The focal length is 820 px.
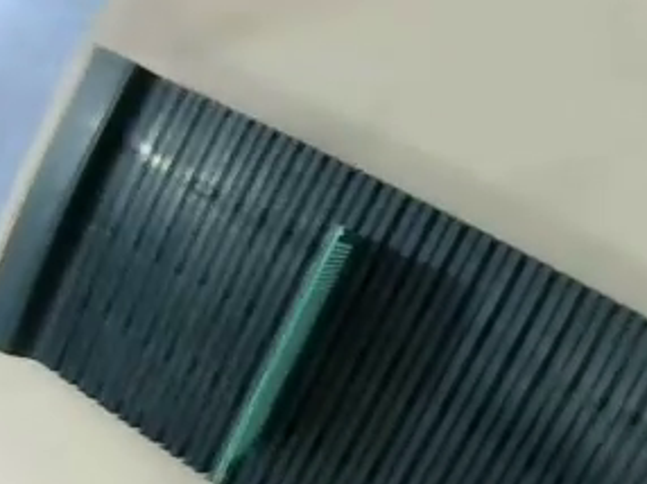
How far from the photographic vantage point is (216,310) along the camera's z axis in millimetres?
423

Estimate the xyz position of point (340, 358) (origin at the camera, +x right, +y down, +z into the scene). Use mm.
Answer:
(8, 57, 398)

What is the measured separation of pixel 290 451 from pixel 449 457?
0.081 meters

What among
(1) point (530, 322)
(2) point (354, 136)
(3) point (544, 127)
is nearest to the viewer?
(1) point (530, 322)

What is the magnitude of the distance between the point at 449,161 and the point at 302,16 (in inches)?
4.82

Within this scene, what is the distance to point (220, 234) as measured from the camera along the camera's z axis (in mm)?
427

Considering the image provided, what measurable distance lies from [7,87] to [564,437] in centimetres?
158.0

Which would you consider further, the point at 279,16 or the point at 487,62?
the point at 279,16

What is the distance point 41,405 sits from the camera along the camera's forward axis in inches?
18.68

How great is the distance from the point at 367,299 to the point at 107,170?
0.551 feet

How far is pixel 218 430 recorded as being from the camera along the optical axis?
0.414 m

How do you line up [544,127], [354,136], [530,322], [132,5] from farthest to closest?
[132,5] → [354,136] → [544,127] → [530,322]

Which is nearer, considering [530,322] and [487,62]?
[530,322]

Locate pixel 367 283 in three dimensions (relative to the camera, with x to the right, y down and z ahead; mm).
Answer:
(21, 20, 399)

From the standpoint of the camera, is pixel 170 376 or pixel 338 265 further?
pixel 170 376

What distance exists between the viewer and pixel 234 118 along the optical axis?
17.11 inches

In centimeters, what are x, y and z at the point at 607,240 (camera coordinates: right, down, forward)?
(13.8, -0.3, 38.3)

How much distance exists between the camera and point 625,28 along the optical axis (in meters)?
0.395

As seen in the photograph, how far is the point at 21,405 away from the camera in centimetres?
48.0

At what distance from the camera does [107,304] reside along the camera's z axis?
0.444 m

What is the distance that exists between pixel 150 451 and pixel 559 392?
0.745ft

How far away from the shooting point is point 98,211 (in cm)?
45.4

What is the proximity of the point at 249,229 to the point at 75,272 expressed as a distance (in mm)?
110
